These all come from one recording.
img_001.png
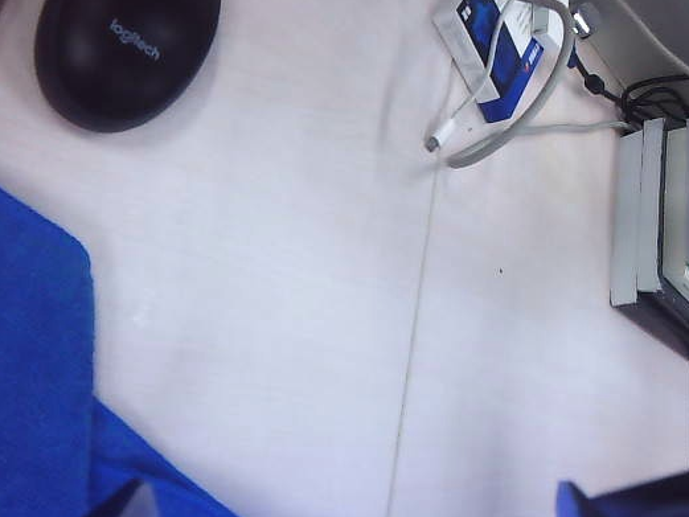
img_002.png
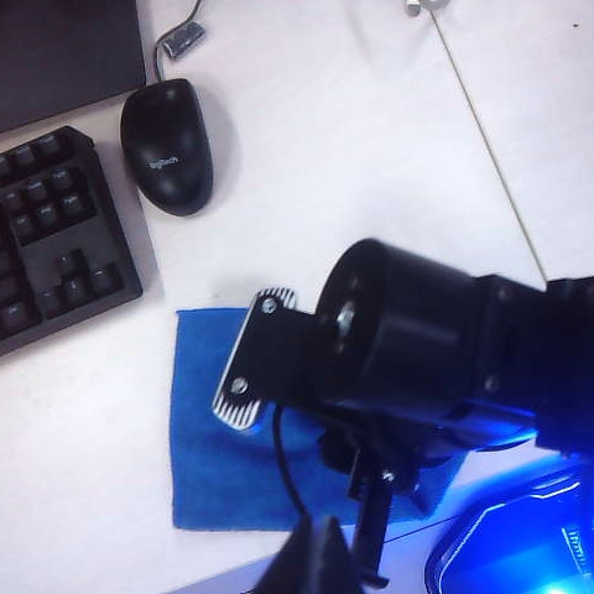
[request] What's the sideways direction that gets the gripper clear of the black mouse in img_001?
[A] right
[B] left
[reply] [A] right
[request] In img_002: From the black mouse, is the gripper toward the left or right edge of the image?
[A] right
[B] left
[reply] [A] right
